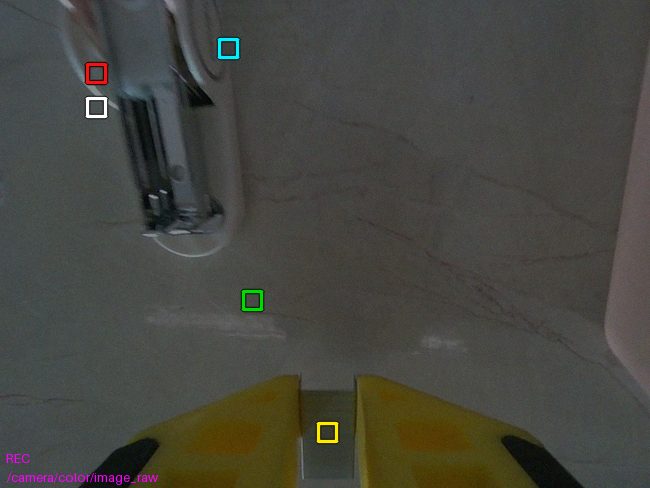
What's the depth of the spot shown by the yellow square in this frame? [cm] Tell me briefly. 9.4 cm or so.
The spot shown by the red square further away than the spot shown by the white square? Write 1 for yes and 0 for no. 0
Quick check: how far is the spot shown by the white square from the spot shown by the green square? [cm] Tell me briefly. Approximately 6.9 cm.
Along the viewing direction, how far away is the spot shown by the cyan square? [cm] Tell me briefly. Around 10.2 cm.
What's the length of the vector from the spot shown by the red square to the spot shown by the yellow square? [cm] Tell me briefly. Best guess: 9.6 cm.
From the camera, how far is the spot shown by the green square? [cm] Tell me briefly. 11.9 cm or so.
